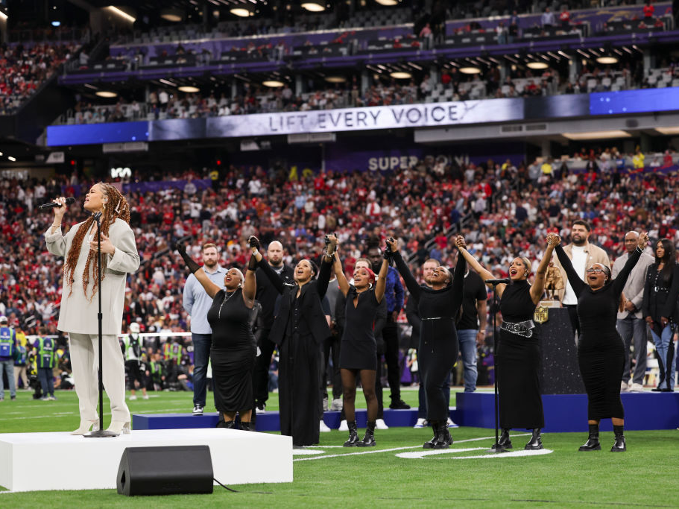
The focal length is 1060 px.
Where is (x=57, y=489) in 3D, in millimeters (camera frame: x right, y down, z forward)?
(-1993, 1661, 7496)

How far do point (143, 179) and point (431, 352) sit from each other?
36.9 m

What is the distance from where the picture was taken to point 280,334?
11.1 metres

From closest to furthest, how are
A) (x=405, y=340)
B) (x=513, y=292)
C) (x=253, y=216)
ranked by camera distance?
(x=513, y=292), (x=405, y=340), (x=253, y=216)

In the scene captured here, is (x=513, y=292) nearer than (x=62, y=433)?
No

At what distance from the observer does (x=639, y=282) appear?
13743 millimetres

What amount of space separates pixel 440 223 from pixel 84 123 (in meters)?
17.3

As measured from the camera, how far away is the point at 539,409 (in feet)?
34.0

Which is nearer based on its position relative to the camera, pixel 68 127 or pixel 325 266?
pixel 325 266

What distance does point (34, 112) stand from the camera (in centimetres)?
4412

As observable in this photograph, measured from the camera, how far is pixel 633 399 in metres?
13.1

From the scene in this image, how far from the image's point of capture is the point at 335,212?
37094 millimetres

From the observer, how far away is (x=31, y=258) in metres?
37.8

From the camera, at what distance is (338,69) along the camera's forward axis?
4244cm

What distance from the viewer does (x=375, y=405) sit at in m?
11.3

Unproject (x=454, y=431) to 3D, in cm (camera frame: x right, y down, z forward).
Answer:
(142, 219, 1311)

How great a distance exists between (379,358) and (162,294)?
65.8ft

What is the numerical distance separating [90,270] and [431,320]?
12.6ft

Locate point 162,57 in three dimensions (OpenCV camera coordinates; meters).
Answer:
(-7.34, -8.21, 44.14)

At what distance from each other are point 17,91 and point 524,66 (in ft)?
68.5

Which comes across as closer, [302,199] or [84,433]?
[84,433]

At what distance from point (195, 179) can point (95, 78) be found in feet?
20.1

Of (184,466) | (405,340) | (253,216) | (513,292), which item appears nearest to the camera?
(184,466)
